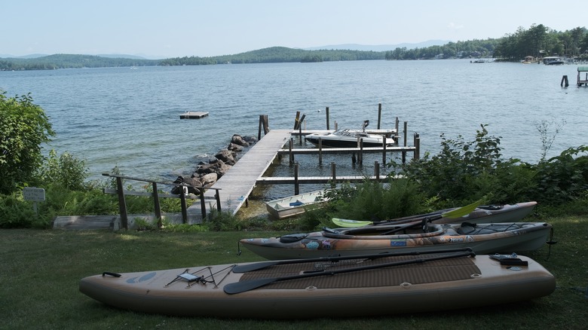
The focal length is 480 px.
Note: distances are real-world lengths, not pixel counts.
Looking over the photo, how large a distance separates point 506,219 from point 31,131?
12.4 m

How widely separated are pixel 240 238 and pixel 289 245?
314cm

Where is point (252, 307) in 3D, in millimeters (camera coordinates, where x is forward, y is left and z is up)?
(5688, 493, -1682)

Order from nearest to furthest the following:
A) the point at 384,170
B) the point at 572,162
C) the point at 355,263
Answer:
1. the point at 355,263
2. the point at 572,162
3. the point at 384,170

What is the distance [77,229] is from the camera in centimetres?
1135

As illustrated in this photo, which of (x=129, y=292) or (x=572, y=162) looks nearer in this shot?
(x=129, y=292)

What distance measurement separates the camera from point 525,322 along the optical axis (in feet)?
17.6

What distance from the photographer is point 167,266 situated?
807cm

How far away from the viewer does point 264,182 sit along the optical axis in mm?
21609

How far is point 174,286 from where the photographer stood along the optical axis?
20.0 ft

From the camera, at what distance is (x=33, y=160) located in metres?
13.9

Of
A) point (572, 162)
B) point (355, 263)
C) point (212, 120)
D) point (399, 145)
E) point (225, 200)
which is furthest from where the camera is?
point (212, 120)

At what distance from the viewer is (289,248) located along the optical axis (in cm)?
732

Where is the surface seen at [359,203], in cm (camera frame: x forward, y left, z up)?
(983, -133, -79)

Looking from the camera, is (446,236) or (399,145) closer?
(446,236)

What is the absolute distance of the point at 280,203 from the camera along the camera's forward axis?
1742cm

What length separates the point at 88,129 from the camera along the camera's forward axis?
44.7m

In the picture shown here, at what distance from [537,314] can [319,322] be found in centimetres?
249

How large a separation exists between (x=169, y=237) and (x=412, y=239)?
215 inches

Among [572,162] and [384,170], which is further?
[384,170]

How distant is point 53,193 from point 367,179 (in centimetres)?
880

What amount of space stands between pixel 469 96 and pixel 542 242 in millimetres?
60922

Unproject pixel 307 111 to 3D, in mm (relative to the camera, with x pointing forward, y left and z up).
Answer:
(55500, -1603, 6194)
